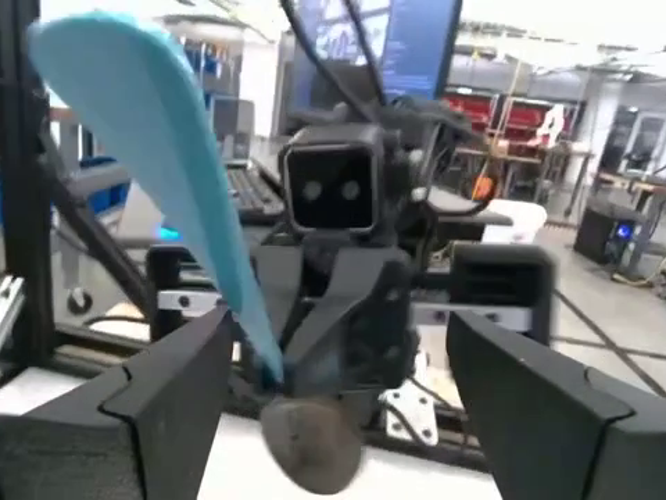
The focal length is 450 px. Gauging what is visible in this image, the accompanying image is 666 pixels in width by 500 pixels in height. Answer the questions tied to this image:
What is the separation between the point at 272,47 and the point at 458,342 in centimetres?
468.0

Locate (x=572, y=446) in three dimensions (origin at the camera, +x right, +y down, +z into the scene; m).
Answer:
(0.035, 0.029, 0.068)

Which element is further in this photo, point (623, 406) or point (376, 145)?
point (376, 145)

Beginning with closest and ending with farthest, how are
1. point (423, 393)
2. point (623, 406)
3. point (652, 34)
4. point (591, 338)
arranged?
1. point (623, 406)
2. point (423, 393)
3. point (591, 338)
4. point (652, 34)

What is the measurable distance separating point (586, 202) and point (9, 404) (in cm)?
535.1

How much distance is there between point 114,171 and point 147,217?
153.6 centimetres

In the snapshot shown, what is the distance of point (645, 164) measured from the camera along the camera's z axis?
471.2 cm

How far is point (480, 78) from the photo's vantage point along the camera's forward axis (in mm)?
4820

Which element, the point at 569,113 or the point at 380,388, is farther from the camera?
the point at 569,113

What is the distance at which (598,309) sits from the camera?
3322 millimetres

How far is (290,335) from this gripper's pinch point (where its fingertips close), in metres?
0.067

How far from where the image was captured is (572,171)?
483.5cm

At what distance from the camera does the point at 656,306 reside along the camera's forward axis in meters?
3.570

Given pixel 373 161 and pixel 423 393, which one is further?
pixel 423 393

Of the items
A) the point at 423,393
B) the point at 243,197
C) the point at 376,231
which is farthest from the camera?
the point at 243,197

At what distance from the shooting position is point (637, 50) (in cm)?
458.8

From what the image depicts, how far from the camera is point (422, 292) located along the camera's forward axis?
8.28 inches

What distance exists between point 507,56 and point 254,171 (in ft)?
14.407

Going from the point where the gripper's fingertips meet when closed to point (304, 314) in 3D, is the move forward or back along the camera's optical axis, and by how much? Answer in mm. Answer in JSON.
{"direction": "forward", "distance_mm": 79}

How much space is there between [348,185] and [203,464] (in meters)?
0.146

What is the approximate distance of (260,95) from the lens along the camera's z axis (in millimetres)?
4390

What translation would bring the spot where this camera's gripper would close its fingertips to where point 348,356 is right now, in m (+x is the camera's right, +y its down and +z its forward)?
(0.003, 0.021, 0.062)

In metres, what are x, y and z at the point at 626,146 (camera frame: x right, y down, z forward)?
(2.964, -1.047, 4.767)

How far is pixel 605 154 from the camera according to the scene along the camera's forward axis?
15.860 feet

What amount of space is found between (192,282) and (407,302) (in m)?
0.106

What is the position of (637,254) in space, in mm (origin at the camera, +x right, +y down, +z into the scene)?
(2694, 45, 4177)

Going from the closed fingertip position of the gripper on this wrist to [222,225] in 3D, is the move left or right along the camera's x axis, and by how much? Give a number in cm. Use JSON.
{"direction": "left", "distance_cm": 2.4}
